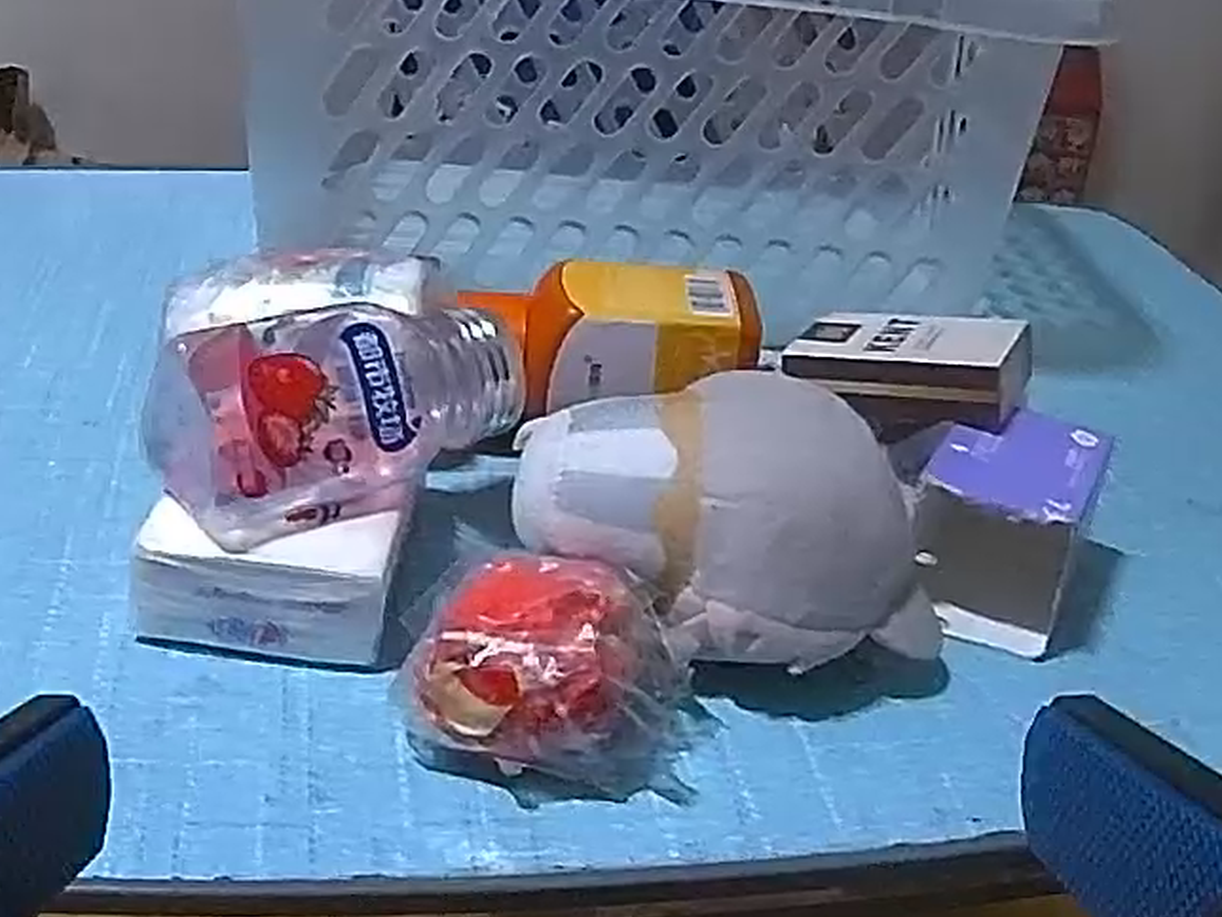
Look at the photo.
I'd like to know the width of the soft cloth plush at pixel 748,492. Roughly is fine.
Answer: Approximately 0.08 m.
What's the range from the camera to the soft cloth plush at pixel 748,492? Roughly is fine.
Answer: Depth: 0.28 m.
